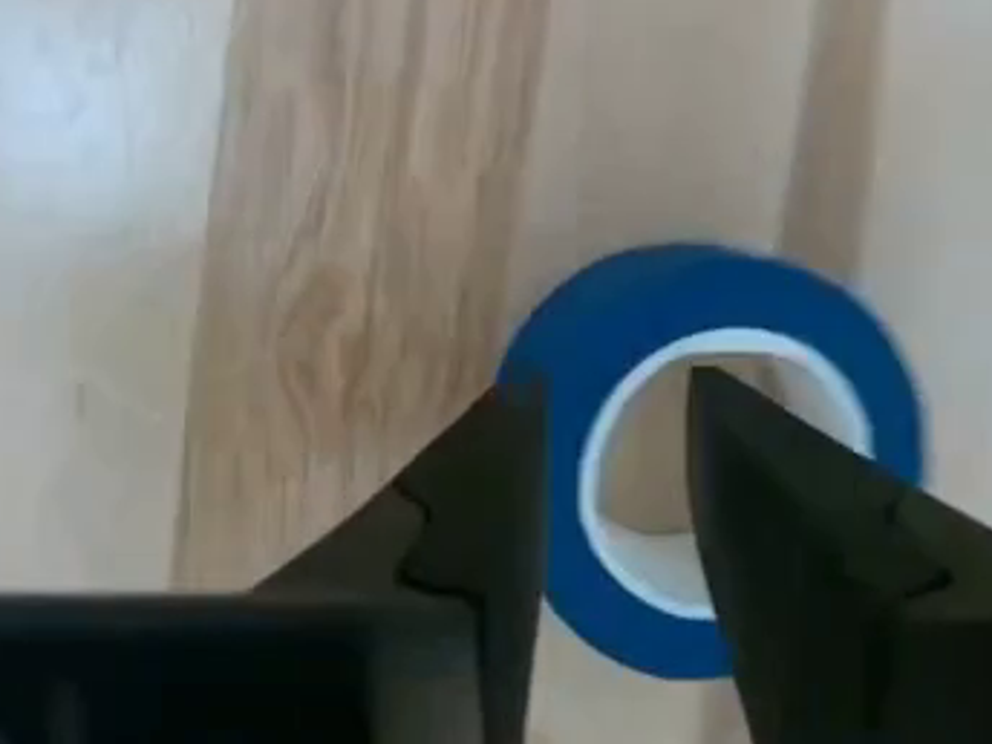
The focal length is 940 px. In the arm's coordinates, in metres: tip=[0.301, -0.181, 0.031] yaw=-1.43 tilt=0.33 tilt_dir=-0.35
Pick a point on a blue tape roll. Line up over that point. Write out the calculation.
Blue tape roll: at (656, 295)
Spot straight below the gripper: (589, 375)
Gap right in the picture ≈ 0.010 m
Gap up in the picture ≈ 0.011 m
Picture right, in the arm's axes = (cos(yaw), sin(yaw)) = (cos(-1.43), sin(-1.43)) = (0.140, -0.990)
Picture up, in the arm's axes = (-sin(yaw), cos(yaw)) = (0.990, 0.140)
Move = gap right * picture right + gap up * picture up = 0.010 * (0.140, -0.990) + 0.011 * (0.990, 0.140) = (0.012, -0.008) m
Target = tip + move = (0.301, -0.181) + (0.012, -0.008) = (0.313, -0.189) m
Distance to move = sqrt(0.012^2 + (-0.008)^2) = 0.014 m
Lined up already (within 0.02 m)? 0.014 < 0.02, so yes
